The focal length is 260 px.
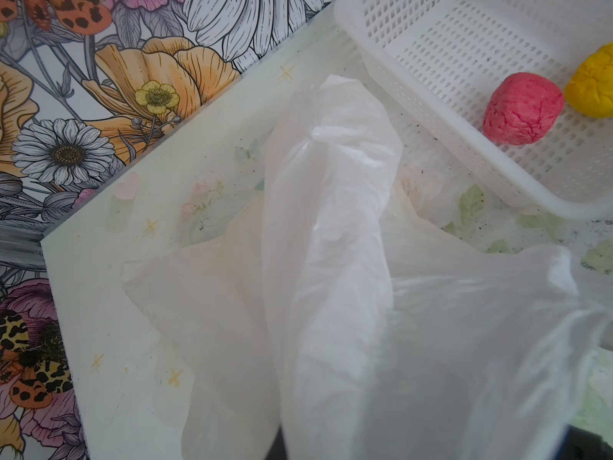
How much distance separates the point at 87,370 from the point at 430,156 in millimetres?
576

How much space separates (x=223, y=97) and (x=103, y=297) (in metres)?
0.37

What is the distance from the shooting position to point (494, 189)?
30.9 cm

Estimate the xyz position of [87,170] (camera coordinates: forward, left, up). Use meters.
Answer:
(0.475, 0.390, 0.101)

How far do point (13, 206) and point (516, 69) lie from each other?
2.647 feet

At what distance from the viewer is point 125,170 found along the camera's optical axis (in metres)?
0.51

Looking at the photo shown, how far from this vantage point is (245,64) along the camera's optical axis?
1.565ft

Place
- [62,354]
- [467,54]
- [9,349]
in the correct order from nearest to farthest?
[467,54] < [9,349] < [62,354]

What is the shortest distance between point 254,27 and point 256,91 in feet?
0.32

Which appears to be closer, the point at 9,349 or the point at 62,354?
the point at 9,349

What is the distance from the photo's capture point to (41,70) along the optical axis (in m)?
0.34

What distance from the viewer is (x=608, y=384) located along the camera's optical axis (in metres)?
0.25

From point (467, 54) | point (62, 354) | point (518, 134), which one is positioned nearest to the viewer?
point (518, 134)

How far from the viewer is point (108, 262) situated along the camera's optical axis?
440mm

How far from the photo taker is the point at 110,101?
1.340 ft

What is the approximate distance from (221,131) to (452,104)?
1.187ft

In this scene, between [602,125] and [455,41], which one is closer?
[602,125]

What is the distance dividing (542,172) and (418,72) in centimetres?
20.6

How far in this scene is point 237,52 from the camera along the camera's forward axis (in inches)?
17.80

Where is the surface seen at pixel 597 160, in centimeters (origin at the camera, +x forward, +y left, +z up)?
(28.8, -34.2, 7.7)

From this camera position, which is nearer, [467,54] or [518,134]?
[518,134]

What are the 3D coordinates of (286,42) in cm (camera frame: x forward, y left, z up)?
(46.5, 3.5, 32.1)

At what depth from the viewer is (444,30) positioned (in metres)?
0.37
